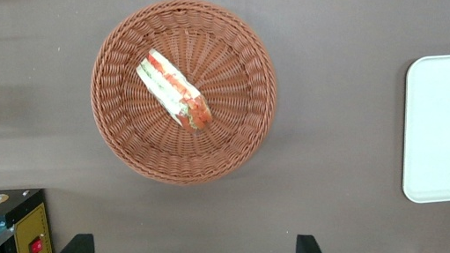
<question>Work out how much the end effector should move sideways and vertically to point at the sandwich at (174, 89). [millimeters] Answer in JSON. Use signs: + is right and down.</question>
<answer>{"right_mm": -55, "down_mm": -56}</answer>
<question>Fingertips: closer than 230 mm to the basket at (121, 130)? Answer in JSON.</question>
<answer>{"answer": false}</answer>
